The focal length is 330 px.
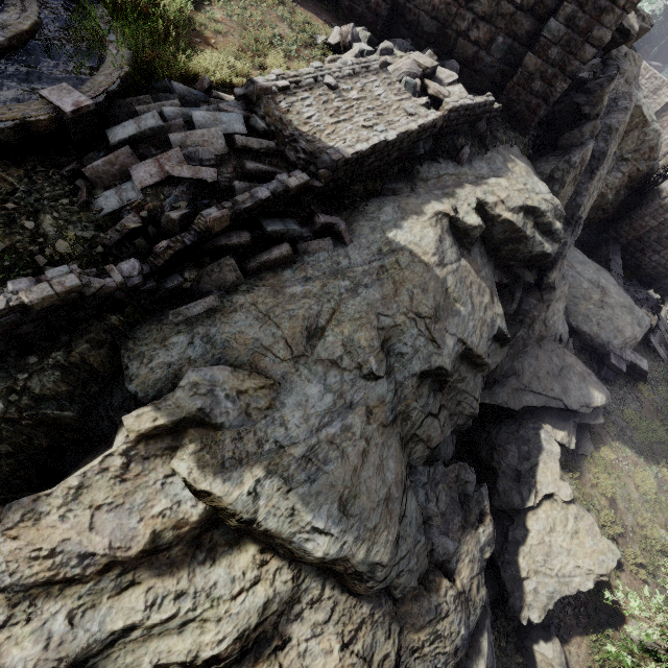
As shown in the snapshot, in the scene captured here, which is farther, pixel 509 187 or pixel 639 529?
pixel 639 529

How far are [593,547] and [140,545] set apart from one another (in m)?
10.5

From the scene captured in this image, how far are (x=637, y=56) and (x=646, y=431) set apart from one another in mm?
18793

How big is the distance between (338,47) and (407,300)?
682 cm

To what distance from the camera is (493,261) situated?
884 cm

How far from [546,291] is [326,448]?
9.38 metres

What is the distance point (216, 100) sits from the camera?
544 cm

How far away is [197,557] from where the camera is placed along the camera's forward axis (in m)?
3.70

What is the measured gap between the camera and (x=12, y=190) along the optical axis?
4023 millimetres

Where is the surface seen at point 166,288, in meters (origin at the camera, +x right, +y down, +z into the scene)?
(-2.06, -0.56, 4.11)

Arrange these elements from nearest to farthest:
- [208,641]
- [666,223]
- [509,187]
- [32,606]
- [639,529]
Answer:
[32,606] → [208,641] → [509,187] → [639,529] → [666,223]

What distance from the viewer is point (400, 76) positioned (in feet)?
24.3

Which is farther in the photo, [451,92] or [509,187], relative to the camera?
[509,187]

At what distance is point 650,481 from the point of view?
13398 millimetres

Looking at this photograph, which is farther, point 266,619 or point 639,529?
point 639,529

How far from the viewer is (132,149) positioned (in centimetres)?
432

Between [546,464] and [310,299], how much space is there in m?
9.38

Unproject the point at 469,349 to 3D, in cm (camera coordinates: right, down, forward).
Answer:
(257, 29, 636)

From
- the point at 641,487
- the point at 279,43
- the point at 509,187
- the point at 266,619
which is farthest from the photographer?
the point at 641,487

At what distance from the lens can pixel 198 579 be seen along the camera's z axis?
3619 mm

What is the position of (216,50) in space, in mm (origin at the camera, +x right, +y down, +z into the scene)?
(-2281, -5505, 6488)

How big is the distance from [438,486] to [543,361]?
8463 millimetres

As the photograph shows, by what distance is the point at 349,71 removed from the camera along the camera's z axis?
21.1 ft
